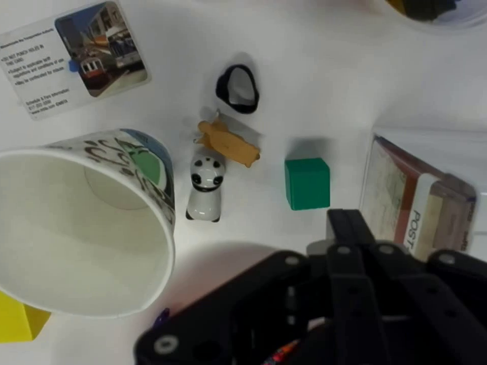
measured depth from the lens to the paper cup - 233 mm
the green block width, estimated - 32 mm
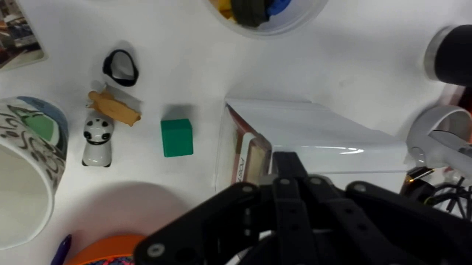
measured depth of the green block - 270 mm
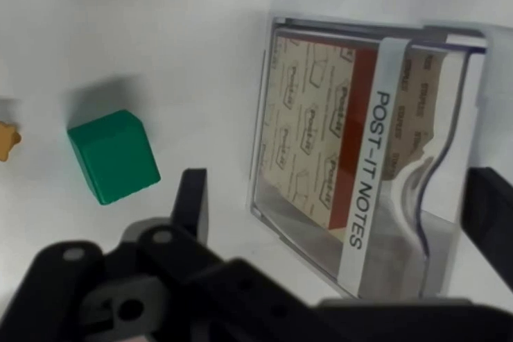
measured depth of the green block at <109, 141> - 222 mm
